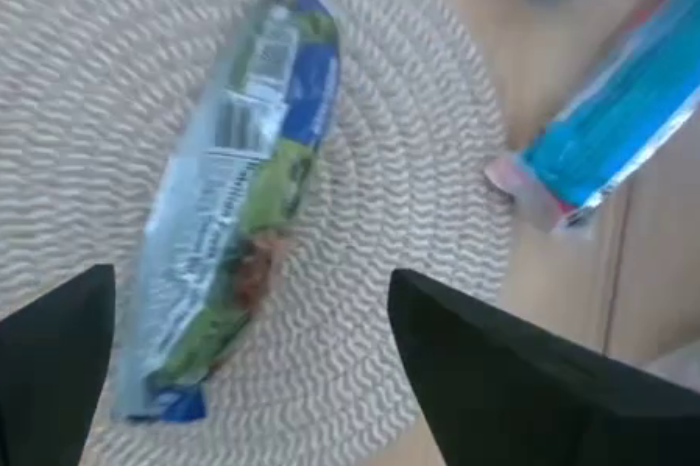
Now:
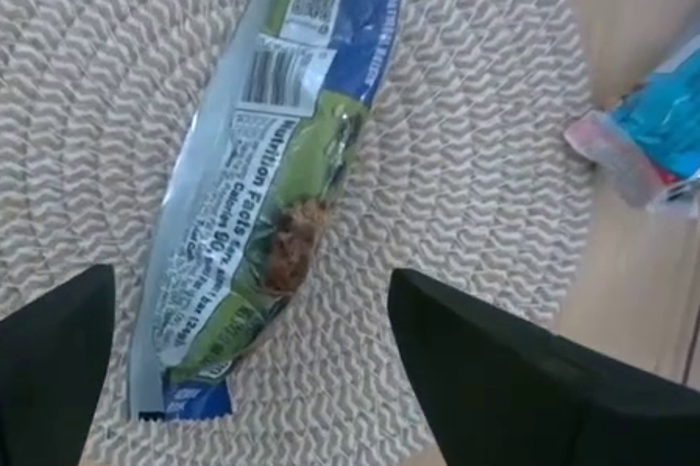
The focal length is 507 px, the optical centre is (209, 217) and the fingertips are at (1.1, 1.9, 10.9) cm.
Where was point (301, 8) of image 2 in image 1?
[259, 70]
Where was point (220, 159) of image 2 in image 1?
[193, 195]
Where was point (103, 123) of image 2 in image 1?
[93, 165]
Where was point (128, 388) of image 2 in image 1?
[117, 395]
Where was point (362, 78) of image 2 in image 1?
[311, 128]
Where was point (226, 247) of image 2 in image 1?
[200, 269]
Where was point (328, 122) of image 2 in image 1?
[283, 164]
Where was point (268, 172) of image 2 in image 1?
[234, 206]
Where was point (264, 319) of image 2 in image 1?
[232, 330]
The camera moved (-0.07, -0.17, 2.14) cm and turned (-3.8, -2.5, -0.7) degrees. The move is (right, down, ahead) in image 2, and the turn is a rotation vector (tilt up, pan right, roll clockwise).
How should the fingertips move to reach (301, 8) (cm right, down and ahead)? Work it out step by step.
Same point in image 1: (259, 70)
Lens distortion: small
Without the rotation = (259, 70) rotated by (3.8, 2.5, 0.7) degrees = (285, 33)
Shift in y = 33 - 8 = 25 px
Pixels from centre = 33 - 217 = -184 px
Depth = (focal length * move down - pixels from centre * move ahead) / shift = (507 * (-0.17) - (-184) * 2.14) / 25 = (-86.19 - (-393.76)) / 25 = 307.57 / 25 = 12.3 cm
Right of the camera = (x - centre x) * depth / focal length = (301 - 209) * 12.3 / 507 = 2.2 cm
Down from the camera = (y - centre y) * depth / focal length = (8 - 217) * 12.3 / 507 = -5.1 cm
Offset = (right, down, depth) - fingertips = (2.2, -5.1, 12.3) - (1.1, 1.9, 10.9) = (1.1, -7.0, 1.4) cm
Would closing now pinch that exact spot? no
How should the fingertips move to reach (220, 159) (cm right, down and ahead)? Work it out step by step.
Same point in image 1: (193, 195)
Lens distortion: small
Without the rotation = (193, 195) rotated by (3.8, 2.5, 0.7) degrees = (216, 161)
Shift in x = 216 - 220 = -4 px, too small to triangulate
Depth ~ 12.1 cm
Right of the camera = (x - centre x) * depth / focal length = (220 - 209) * 12.1 / 507 = 0.3 cm
Down from the camera = (y - centre y) * depth / focal length = (159 - 217) * 12.1 / 507 = -1.4 cm
Offset = (right, down, depth) - fingertips = (0.3, -1.4, 12.1) - (1.1, 1.9, 10.9) = (-0.8, -3.3, 1.2) cm
Would closing now pinch that exact spot? no
